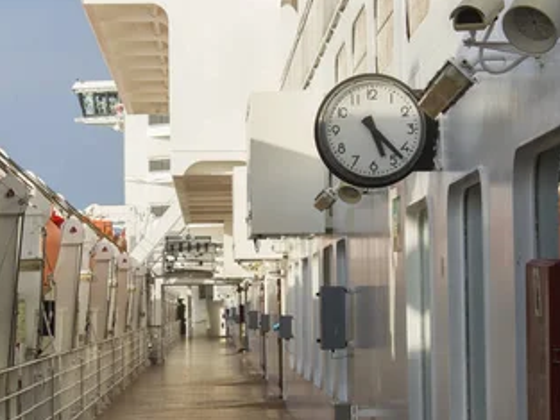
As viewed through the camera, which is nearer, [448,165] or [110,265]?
[448,165]

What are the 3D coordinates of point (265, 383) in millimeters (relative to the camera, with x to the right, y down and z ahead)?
(-276, 3340, 29882)

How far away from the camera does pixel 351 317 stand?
12720mm

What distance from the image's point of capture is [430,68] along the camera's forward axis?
27.0ft

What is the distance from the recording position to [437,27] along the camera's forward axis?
26.1 feet

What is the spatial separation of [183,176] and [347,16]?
1491cm

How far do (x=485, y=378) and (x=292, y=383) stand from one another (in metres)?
14.6

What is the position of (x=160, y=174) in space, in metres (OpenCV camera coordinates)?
(-4.44, -1.33, 57.39)

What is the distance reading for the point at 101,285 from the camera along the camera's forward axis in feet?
91.8

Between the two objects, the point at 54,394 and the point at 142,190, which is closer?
the point at 54,394

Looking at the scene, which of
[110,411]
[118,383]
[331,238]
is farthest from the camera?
[118,383]

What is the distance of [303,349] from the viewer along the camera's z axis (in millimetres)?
20317

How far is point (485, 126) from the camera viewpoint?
6769 mm

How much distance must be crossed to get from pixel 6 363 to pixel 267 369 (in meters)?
17.6

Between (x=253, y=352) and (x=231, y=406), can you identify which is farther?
(x=253, y=352)

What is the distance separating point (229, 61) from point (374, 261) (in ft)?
53.4

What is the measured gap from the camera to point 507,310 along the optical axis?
6.32m

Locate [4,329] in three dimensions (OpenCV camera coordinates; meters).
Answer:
(-2.36, 1.03, 13.25)

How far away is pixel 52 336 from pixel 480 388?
567 inches

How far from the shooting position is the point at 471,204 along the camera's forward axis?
770 centimetres

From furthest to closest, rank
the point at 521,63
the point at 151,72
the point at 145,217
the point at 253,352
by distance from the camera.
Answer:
the point at 145,217, the point at 253,352, the point at 151,72, the point at 521,63

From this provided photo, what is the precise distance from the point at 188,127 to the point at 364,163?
18710mm

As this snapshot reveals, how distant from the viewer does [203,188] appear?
103 ft
